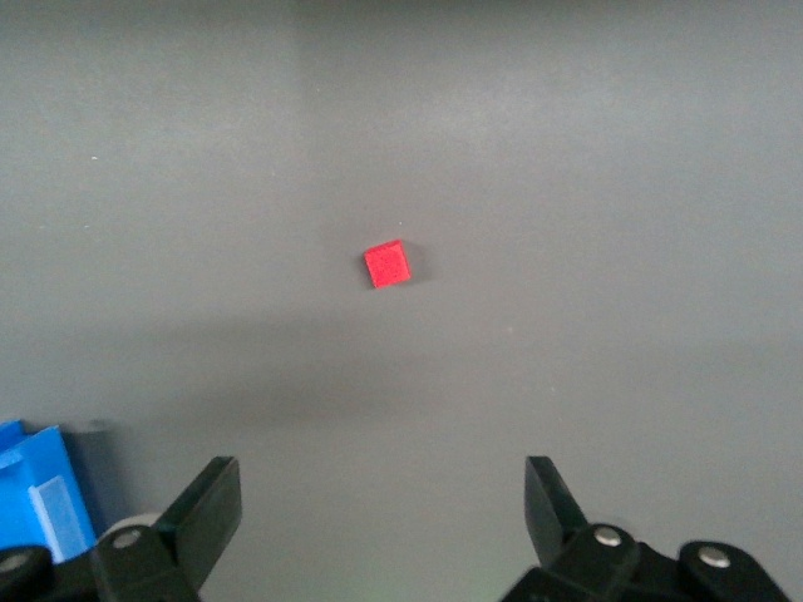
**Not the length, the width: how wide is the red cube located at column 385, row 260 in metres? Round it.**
~0.04 m

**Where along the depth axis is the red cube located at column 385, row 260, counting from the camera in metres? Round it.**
~0.48 m

